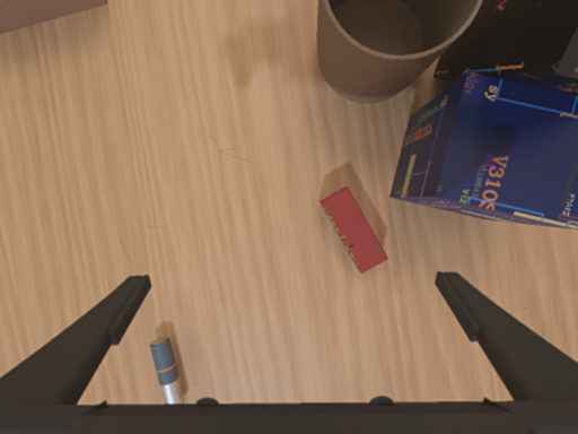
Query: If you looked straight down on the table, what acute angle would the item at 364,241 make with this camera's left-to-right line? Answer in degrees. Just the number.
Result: 60
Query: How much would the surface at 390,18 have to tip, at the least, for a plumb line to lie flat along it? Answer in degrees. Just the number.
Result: 90
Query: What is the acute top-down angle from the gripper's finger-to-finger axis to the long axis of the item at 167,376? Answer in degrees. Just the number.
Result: 78
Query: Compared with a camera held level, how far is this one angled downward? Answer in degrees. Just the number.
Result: 86
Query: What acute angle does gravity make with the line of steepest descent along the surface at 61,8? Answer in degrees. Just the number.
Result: 0
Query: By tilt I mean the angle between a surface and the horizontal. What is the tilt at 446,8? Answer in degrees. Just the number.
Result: 89
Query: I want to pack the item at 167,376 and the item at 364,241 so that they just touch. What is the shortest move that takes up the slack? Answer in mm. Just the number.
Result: 148
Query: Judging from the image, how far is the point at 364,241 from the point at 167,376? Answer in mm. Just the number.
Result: 173
